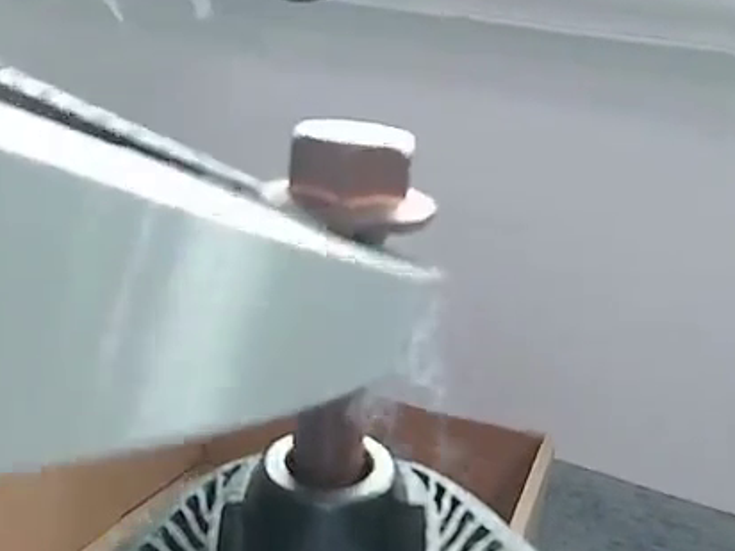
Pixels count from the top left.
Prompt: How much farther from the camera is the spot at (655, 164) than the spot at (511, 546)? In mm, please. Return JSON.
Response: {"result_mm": 307}

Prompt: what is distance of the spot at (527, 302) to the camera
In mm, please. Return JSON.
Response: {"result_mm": 453}

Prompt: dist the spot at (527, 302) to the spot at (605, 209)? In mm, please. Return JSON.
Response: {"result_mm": 68}

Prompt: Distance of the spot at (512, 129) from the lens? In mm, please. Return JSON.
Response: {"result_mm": 430}

